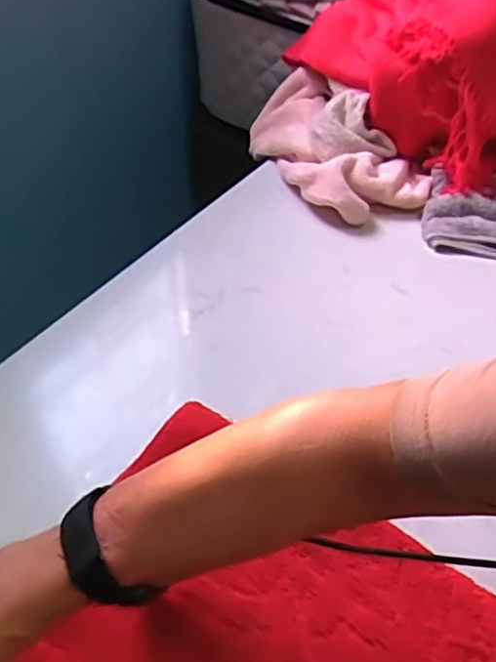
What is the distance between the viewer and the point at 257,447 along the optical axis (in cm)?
30.9

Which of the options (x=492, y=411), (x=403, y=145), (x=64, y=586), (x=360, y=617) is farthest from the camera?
(x=403, y=145)

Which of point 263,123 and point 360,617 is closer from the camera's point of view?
point 360,617

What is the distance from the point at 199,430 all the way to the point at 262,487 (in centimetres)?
20.8

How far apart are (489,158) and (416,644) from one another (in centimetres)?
55.6

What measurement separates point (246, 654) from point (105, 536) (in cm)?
14.0

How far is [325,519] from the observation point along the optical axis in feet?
1.017

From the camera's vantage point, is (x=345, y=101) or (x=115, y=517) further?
(x=345, y=101)

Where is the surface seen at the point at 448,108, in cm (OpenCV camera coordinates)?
(22.3, -24.4, 71.0)

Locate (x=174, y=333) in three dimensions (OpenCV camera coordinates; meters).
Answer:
(-0.200, 0.011, 1.683)

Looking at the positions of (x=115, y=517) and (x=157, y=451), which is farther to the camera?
(x=157, y=451)

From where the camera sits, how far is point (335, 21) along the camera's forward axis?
752 millimetres

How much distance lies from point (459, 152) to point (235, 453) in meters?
0.527

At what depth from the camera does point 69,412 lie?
1651 mm

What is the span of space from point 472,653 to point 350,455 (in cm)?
20.3

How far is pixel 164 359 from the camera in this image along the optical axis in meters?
1.703

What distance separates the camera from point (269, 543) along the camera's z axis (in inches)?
12.45

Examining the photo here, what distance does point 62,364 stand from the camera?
159.3cm

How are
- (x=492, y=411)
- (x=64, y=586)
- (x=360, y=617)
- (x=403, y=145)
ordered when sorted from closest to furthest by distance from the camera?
1. (x=492, y=411)
2. (x=64, y=586)
3. (x=360, y=617)
4. (x=403, y=145)

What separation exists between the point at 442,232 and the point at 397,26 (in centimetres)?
22.6

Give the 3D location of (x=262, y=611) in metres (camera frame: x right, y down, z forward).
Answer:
(0.010, 0.194, 0.411)

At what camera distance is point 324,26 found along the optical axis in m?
0.749

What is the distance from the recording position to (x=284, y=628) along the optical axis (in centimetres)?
40.3
